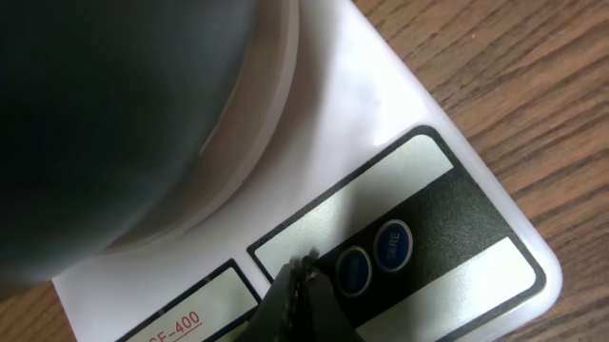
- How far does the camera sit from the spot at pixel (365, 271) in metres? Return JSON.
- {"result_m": 0.091}
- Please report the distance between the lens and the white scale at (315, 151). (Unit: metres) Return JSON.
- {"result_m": 0.094}
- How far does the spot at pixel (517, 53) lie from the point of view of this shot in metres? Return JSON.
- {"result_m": 0.101}
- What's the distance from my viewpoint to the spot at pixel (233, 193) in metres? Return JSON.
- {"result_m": 0.100}
